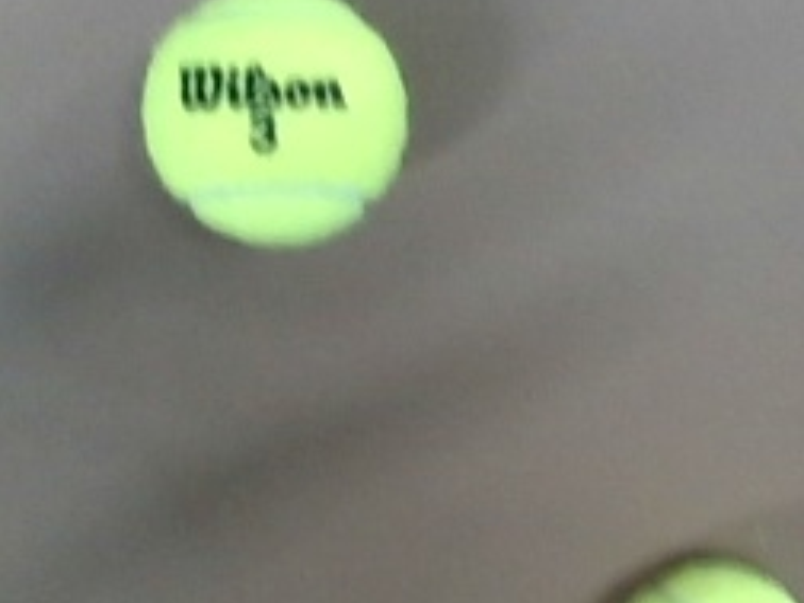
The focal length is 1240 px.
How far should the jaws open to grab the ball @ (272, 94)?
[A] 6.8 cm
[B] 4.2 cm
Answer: [A]
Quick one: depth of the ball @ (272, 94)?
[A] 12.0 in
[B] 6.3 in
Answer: [A]
